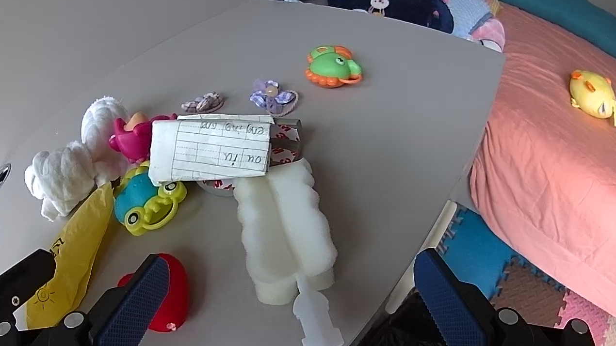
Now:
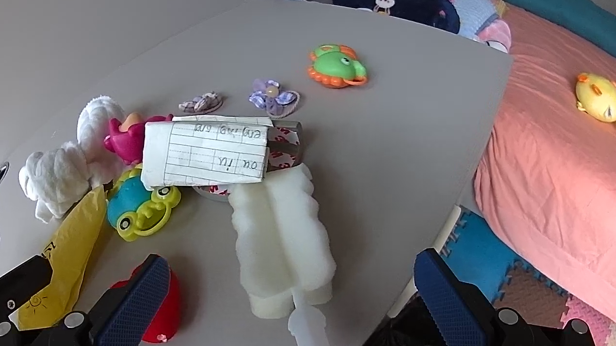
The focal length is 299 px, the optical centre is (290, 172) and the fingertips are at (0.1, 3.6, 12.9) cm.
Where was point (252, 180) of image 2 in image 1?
[256, 174]
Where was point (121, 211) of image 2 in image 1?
[129, 206]
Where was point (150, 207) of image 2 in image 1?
[157, 202]
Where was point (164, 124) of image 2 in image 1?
[171, 122]
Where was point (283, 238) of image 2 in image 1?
[287, 227]
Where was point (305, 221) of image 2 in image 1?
[307, 211]
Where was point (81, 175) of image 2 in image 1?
[87, 174]
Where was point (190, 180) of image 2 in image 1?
[197, 175]
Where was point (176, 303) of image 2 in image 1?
[184, 293]
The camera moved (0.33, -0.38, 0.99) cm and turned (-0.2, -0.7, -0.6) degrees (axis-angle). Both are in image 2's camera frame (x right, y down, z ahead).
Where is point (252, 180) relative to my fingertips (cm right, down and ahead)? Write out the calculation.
In image 1: (256, 174)
Lens distortion: small
Without the rotation = (256, 174) rotated by (0.2, 0.7, 0.6) degrees = (260, 173)
Disparity in x = 260 - 252 = 8 px, too small to triangulate
Depth ≈ 15.5 cm
Right of the camera = (x - centre x) * depth / focal length = (252 - 290) * 15.5 / 299 = -2.0 cm
Down from the camera = (y - centre y) * depth / focal length = (180 - 172) * 15.5 / 299 = 0.4 cm
From the fingertips = (right, down, depth) - fingertips = (-2.0, 0.4, 15.5) - (0.1, 3.6, 12.9) = (-2.1, -3.2, 2.6) cm
Would closing now pinch that exact spot? no
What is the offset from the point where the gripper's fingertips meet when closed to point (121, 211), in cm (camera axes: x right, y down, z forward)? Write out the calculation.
In image 1: (129, 206)
Lens distortion: too large to triangulate
Depth ≈ 17.0 cm
Right of the camera ≈ -11.0 cm
Down from the camera ≈ 2.5 cm
From the fingertips = (right, down, depth) - fingertips = (-11.0, 2.5, 17.0) - (0.1, 3.6, 12.9) = (-11.1, -1.1, 4.1) cm
Would closing now pinch that exact spot? no
